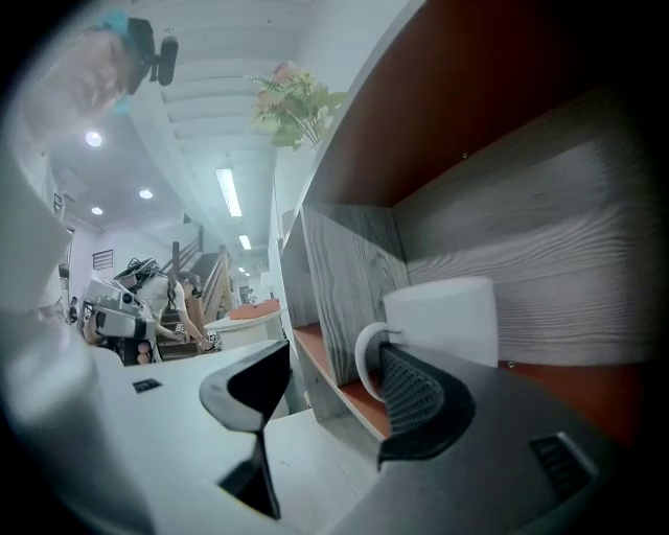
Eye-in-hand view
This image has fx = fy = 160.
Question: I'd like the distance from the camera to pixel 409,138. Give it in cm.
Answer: Roughly 9 cm

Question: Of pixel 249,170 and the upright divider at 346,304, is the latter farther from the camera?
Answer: Nope

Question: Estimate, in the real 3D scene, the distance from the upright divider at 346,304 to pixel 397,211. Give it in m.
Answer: Roughly 0.16 m

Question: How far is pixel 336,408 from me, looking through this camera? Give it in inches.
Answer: Roughly 16 in

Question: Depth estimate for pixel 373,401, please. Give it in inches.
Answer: Roughly 4 in

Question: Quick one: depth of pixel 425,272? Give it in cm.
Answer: Roughly 19 cm

